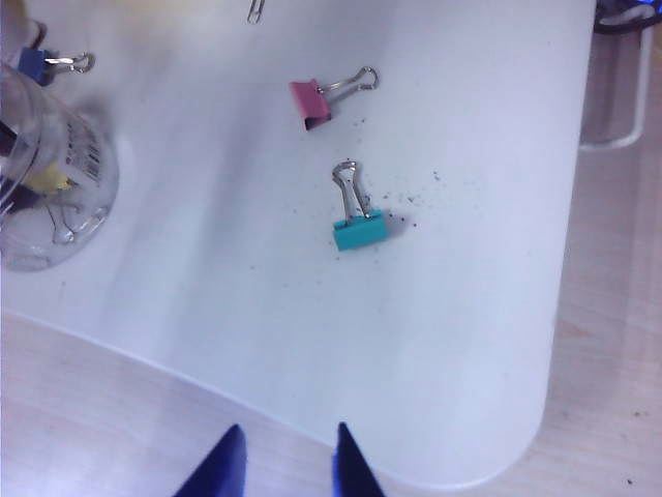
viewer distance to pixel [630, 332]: 259 millimetres.
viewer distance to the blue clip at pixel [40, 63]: 311 millimetres.
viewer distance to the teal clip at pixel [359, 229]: 229 millimetres.
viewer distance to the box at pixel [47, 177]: 251 millimetres.
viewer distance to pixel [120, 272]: 262 millimetres.
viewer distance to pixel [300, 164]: 260 millimetres.
